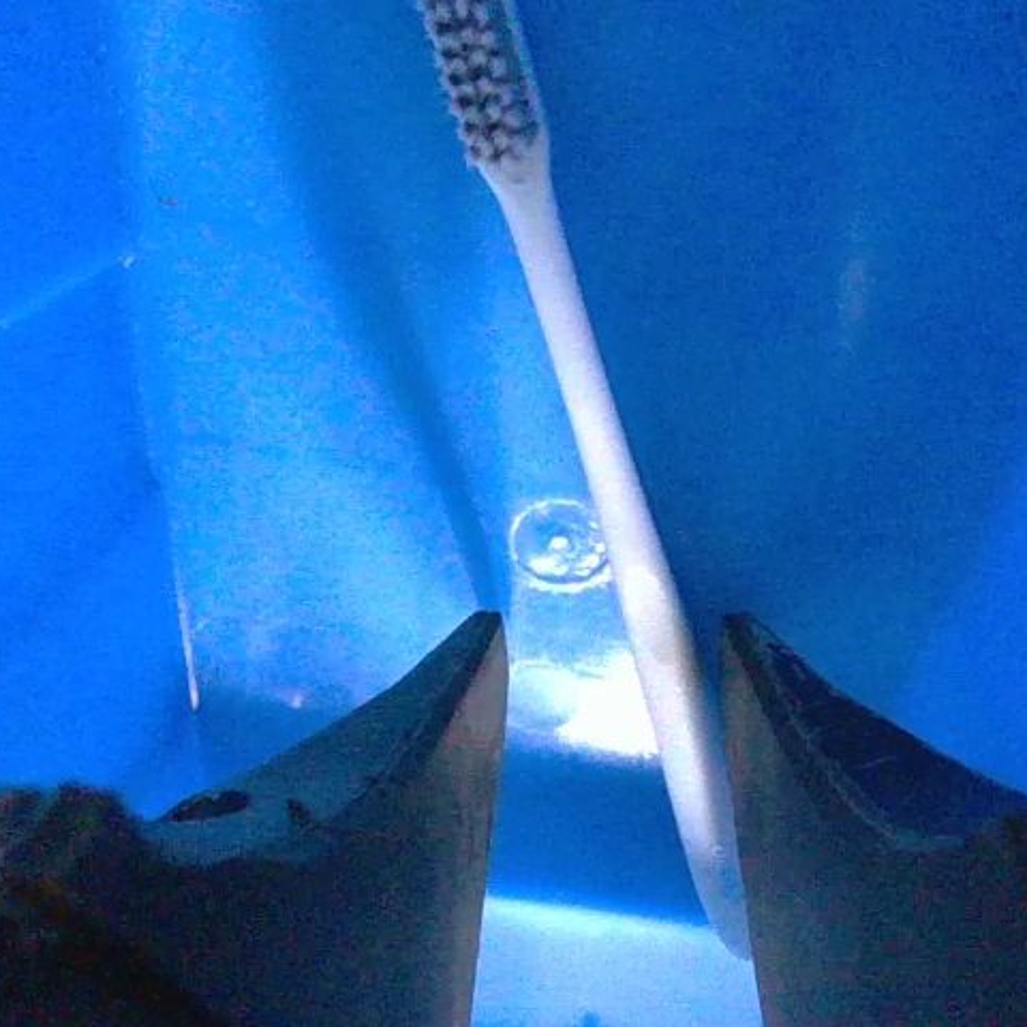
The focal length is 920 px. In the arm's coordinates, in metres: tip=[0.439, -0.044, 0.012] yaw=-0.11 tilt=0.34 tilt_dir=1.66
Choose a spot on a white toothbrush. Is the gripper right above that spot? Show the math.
White toothbrush: pixel (696, 786)
Where the gripper would land: (610, 617)
Offset right in the image ≈ 0.014 m
Offset up in the image ≈ -0.031 m
Image right, in the arm's axes = (cos(yaw), sin(yaw)) = (cos(-0.11), sin(-0.11)) = (0.994, -0.110)
Image up, in the arm's axes = (-sin(yaw), cos(yaw)) = (0.110, 0.994)
Move = offset right × image right + offset up × image up = 0.014 × (0.994, -0.110) + (-0.031) × (0.110, 0.994) = (0.011, -0.032) m
New position = tip + move = (0.439, -0.044) + (0.011, -0.032) = (0.450, -0.076) m
Distance to move = √(0.011² + (-0.032)²) = 0.034 m
Lined up (within 0.02 m)? 0.034 ≥ 0.02, so no
